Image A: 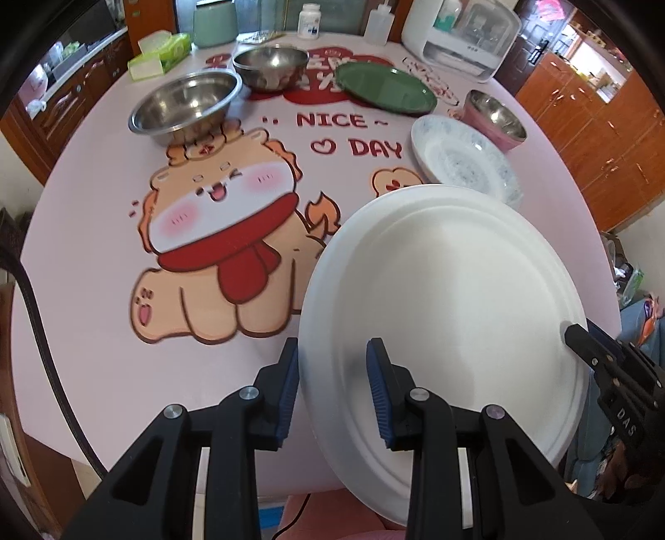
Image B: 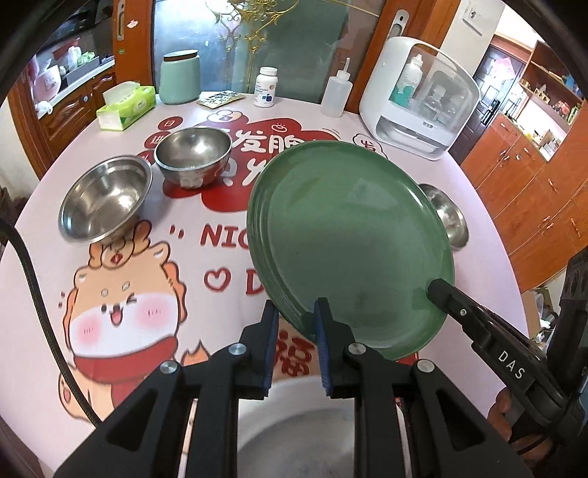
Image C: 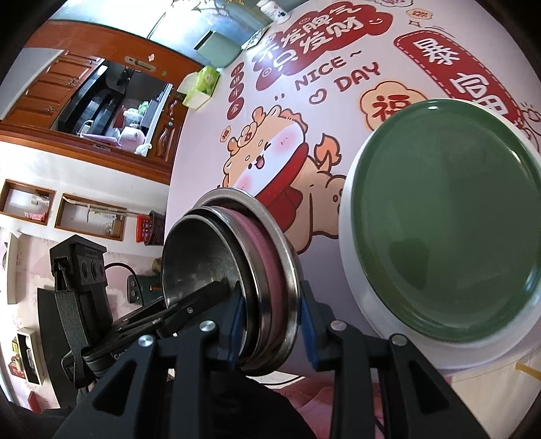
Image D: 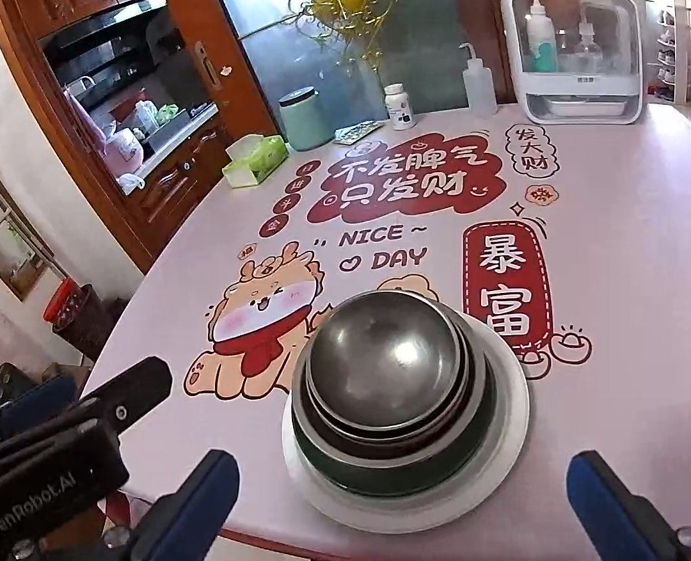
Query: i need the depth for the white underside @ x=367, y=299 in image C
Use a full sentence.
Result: From the lens, the white underside @ x=367, y=299 in image C is about 14.6 cm away.
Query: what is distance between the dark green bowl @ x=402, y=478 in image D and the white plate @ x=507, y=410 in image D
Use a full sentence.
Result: The Euclidean distance from the dark green bowl @ x=402, y=478 in image D to the white plate @ x=507, y=410 in image D measures 10.7 cm.
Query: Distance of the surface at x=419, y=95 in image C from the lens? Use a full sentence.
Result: Measured from the camera, the surface at x=419, y=95 in image C is 14.2 cm away.
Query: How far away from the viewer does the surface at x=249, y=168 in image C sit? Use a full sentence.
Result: Relative to the camera, the surface at x=249, y=168 in image C sits at a depth of 30.6 cm.
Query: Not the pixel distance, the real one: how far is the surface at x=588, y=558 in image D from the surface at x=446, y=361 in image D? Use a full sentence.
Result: The surface at x=446, y=361 in image D lies at a distance from the surface at x=588, y=558 in image D of about 18.9 cm.
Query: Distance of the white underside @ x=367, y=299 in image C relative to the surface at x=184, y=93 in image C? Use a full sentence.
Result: The distance from the surface at x=184, y=93 in image C to the white underside @ x=367, y=299 in image C is 68.3 cm.
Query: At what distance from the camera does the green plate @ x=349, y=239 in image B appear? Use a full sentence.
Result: The camera is separated from the green plate @ x=349, y=239 in image B by 16.3 cm.
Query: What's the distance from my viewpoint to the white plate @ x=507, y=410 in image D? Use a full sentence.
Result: Measured from the camera, the white plate @ x=507, y=410 in image D is 28.5 cm away.
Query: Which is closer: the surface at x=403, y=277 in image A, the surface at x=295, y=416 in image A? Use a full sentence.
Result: Measured from the camera, the closer of the surface at x=403, y=277 in image A and the surface at x=295, y=416 in image A is the surface at x=403, y=277 in image A.
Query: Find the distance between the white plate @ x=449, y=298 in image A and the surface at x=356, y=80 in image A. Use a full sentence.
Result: The 3D distance between the white plate @ x=449, y=298 in image A and the surface at x=356, y=80 in image A comes to 38.6 cm.
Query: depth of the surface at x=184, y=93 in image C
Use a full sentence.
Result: The surface at x=184, y=93 in image C sits 48.7 cm from the camera.
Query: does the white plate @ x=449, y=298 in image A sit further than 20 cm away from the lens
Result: No.
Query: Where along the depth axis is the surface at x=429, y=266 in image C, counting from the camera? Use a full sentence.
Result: The estimated depth of the surface at x=429, y=266 in image C from the camera is 11.0 cm.
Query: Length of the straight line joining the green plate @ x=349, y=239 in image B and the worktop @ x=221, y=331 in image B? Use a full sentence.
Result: The worktop @ x=221, y=331 in image B lies at a distance from the green plate @ x=349, y=239 in image B of about 15.3 cm.
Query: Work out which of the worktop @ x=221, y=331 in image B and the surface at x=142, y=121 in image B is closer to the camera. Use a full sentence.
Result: The worktop @ x=221, y=331 in image B and the surface at x=142, y=121 in image B differ in depth, and the closer of them is the worktop @ x=221, y=331 in image B.
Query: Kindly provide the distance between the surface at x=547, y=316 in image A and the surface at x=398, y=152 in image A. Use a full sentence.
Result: The distance of the surface at x=547, y=316 in image A from the surface at x=398, y=152 in image A is about 24.8 cm.
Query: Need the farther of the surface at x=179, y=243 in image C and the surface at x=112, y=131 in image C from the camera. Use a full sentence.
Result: Given the surface at x=179, y=243 in image C and the surface at x=112, y=131 in image C, the farther one from the lens is the surface at x=112, y=131 in image C.
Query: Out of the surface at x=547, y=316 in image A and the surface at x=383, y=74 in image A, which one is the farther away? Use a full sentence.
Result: Seen from the camera, of the surface at x=547, y=316 in image A and the surface at x=383, y=74 in image A the further one is the surface at x=383, y=74 in image A.
